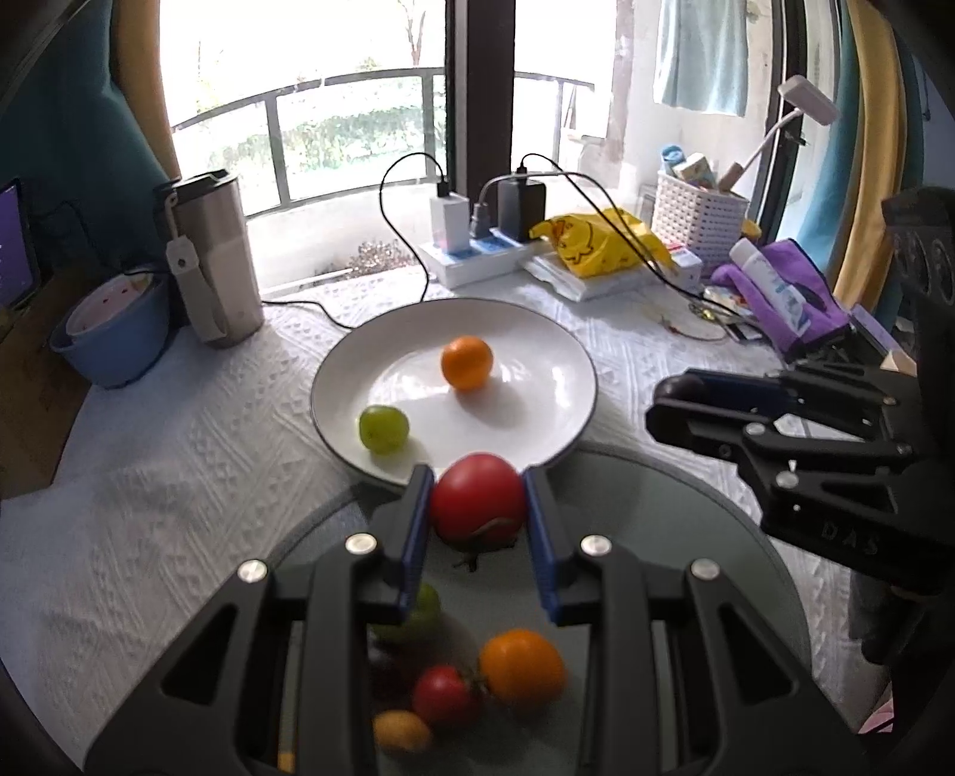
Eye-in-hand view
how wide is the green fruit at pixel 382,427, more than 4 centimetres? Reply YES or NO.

NO.

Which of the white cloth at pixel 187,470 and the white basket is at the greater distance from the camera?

The white basket.

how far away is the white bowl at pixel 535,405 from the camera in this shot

23.3 centimetres.

